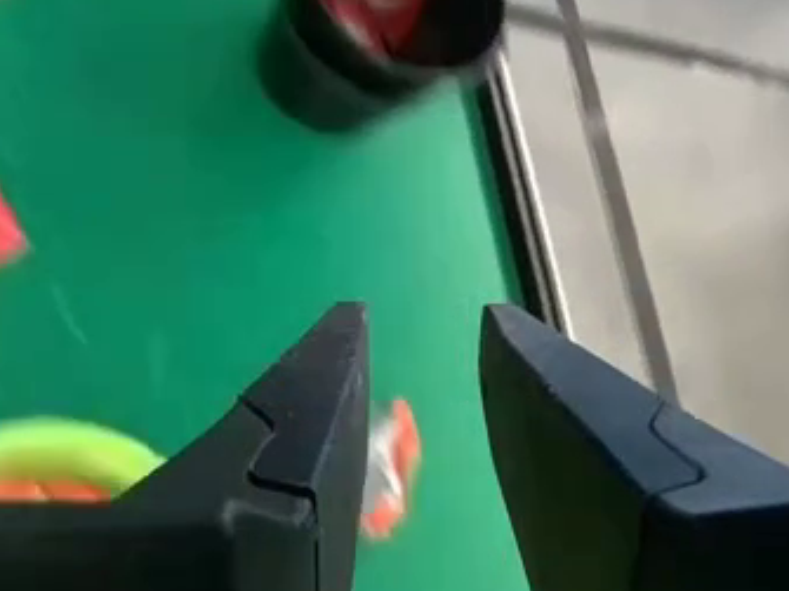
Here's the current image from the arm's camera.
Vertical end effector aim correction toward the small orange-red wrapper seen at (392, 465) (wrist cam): Down.
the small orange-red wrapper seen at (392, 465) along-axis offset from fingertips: 273 mm.
